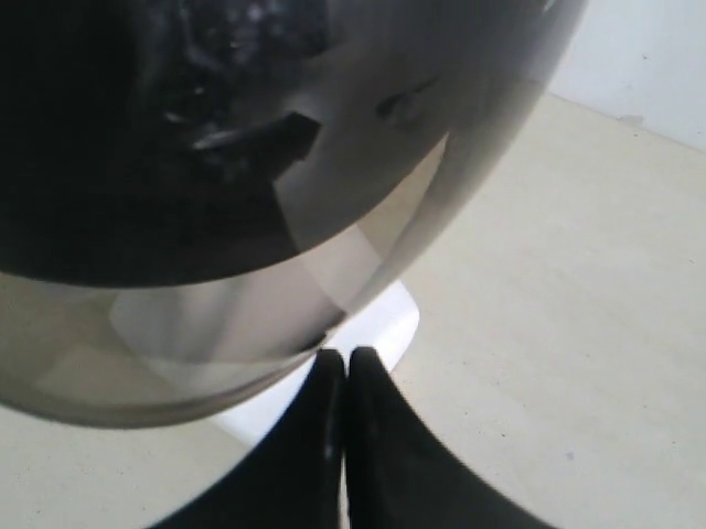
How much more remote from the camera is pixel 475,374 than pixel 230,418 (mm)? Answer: Estimated 64 mm.
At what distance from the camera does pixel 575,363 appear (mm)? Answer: 356 mm or so.
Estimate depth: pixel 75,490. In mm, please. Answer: Estimated at 294 mm.
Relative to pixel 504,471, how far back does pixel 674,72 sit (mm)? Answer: That's about 184 mm.
